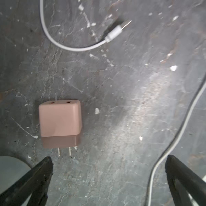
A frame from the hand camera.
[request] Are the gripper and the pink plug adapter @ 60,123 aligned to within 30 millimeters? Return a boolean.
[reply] False
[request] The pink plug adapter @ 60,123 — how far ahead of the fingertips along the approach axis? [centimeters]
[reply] 3
